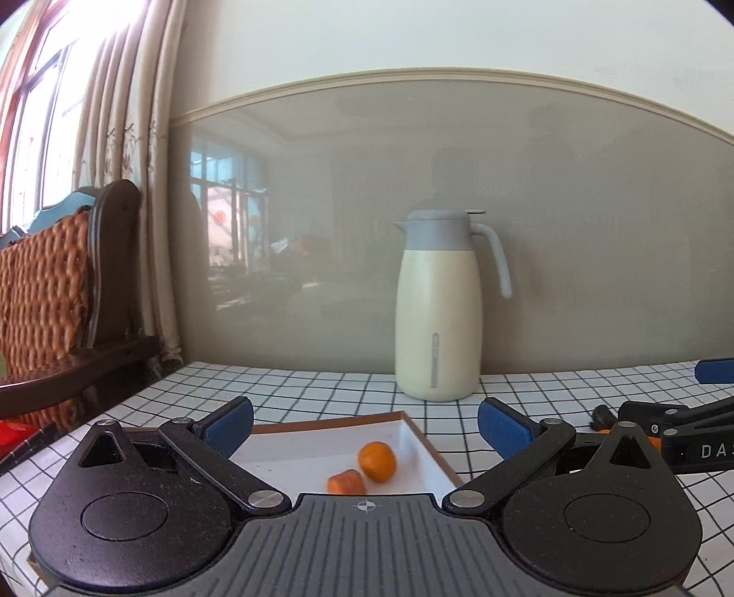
- am i right that the spot at pixel <653, 240> is further from camera than the spot at pixel <175, 439>
Return a boolean.
- True
- How far is the spot at pixel <126, 451> from me, looking through this camera?
- 2.6 inches.
- Locate a small orange fruit with one point.
- <377, 461>
